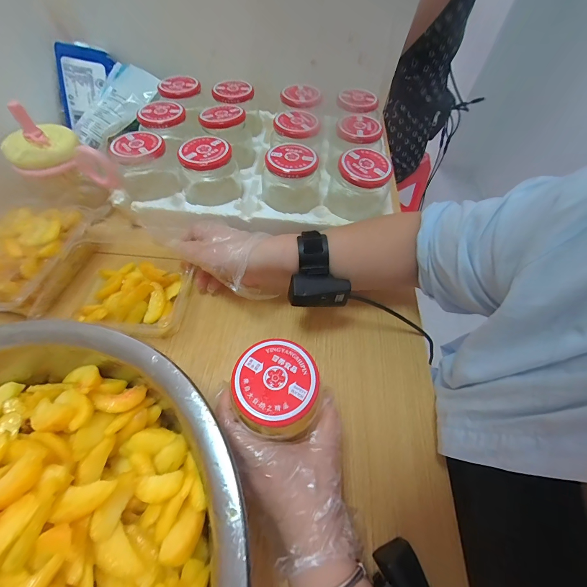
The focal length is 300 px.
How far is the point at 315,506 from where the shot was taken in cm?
23.2

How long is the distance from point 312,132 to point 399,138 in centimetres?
58.8

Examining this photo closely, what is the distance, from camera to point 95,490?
8.35 inches

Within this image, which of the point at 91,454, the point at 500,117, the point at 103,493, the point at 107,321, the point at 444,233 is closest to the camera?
the point at 103,493

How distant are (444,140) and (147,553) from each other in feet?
4.064

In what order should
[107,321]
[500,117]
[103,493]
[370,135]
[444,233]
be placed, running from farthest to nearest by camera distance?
[500,117], [370,135], [107,321], [444,233], [103,493]

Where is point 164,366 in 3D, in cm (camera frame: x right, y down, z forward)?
(-10.9, 6.2, 25.1)

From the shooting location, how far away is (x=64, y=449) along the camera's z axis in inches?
9.31

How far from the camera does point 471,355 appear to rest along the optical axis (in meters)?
0.280

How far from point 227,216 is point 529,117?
4.133ft

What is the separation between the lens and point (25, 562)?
190 mm

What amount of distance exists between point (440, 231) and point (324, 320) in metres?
0.182

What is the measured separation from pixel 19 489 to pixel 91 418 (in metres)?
0.057

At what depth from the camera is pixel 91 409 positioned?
0.826 feet

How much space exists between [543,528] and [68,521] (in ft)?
1.419

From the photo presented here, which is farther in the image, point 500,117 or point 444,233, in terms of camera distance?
point 500,117

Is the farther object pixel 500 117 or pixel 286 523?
pixel 500 117

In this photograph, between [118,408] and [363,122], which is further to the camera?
[363,122]

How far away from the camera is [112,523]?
0.212m

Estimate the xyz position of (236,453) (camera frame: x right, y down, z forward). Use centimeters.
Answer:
(-4.7, 13.2, 24.7)

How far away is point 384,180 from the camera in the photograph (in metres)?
0.383

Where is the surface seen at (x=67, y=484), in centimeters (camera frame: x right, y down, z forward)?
(-16.4, 13.8, 21.6)

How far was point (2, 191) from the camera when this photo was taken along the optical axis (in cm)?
47.2
